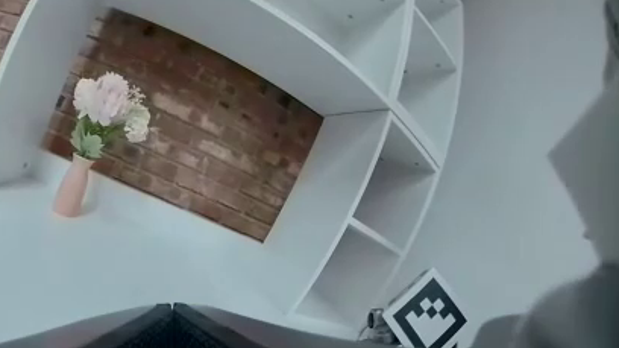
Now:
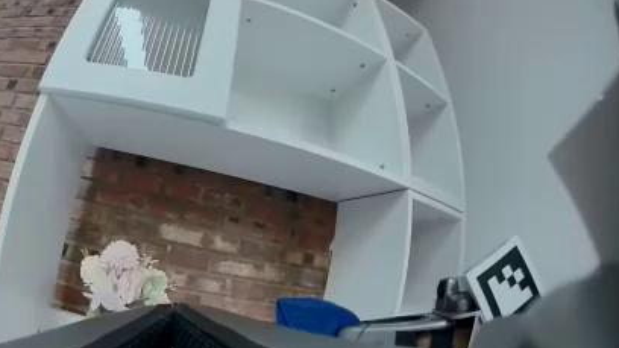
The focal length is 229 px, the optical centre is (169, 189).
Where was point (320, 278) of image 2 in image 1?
[289, 184]
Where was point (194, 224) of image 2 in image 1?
[186, 99]
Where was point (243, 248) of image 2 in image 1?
[226, 133]
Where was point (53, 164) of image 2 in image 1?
[68, 4]
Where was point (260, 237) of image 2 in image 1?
[244, 128]
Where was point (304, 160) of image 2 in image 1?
[297, 45]
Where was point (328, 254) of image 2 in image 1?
[302, 164]
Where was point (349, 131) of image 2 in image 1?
[355, 52]
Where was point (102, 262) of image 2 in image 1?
[95, 83]
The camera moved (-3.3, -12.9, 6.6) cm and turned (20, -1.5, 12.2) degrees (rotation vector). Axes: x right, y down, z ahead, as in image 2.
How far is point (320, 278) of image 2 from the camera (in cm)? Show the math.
Match in image 1: (289, 184)
Lens distortion: too large to triangulate
Depth ≈ 60.6 cm
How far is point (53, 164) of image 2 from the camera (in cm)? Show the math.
Match in image 1: (68, 4)
Lens distortion: too large to triangulate
Depth ≈ 40.8 cm
